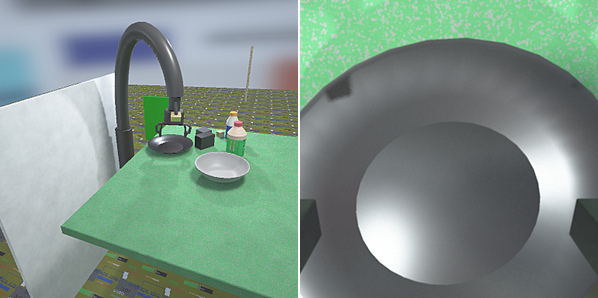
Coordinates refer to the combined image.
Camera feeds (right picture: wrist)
Let me know the depth of the plate seen at (449,174). Use m.
0.173
depth check: point (398,297) vs point (558,29), which is farther
point (398,297)
Which one is closer to the lens, point (327,270) or point (386,97), in this image?
point (386,97)
Between the plate seen at (449,174) and point (398,297), how far is it, in m?
0.090
How far is point (324,256) from point (327,270), in m?
0.009
Answer this for the image: point (324,256) closer to the camera than point (451,84)?
No
Find the depth of point (573,0). Use m.
0.154
